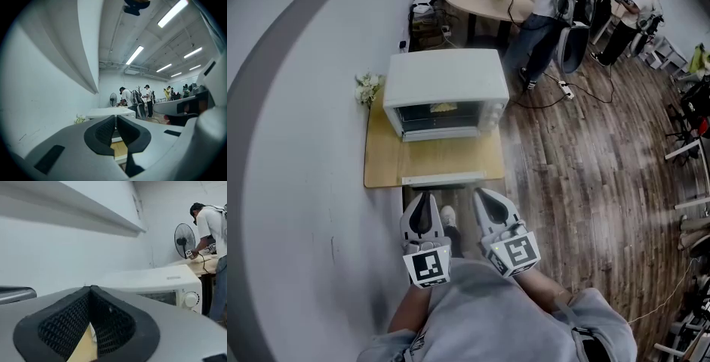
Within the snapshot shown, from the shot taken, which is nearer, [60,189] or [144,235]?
[60,189]

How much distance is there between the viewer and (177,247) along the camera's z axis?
2818 mm

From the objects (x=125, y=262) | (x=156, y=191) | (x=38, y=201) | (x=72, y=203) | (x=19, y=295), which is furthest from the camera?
(x=156, y=191)

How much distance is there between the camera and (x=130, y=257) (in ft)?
6.25

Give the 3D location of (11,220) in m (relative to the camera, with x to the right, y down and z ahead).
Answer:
(-0.399, -0.174, 0.338)

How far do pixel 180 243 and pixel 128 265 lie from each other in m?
1.75

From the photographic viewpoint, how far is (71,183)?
1.526ft

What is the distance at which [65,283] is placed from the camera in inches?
25.75

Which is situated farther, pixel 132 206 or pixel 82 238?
pixel 132 206

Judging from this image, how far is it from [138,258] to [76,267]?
5.877 ft

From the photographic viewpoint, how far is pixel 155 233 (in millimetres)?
3148

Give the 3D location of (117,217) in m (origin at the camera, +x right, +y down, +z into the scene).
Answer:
(0.056, -0.574, 1.241)

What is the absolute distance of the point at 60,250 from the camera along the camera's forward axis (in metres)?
0.61

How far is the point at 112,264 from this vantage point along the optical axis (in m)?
1.26

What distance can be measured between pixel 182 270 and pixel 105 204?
71.8cm

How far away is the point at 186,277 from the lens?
41.5cm

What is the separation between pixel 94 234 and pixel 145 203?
9.159 ft

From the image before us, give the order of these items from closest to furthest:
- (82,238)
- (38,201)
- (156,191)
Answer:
(38,201) → (82,238) → (156,191)

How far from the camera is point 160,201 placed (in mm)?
2868

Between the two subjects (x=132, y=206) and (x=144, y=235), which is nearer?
(x=132, y=206)

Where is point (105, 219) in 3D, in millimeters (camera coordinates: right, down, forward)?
(-76, -547, 1189)

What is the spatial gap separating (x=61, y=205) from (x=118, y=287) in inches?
22.64

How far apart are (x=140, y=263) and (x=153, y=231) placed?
1284 millimetres
